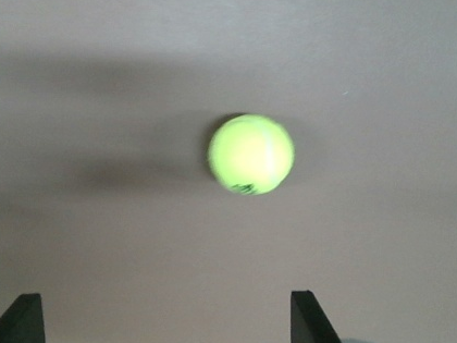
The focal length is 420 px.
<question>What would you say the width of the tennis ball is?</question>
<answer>approx. 7.0cm</answer>
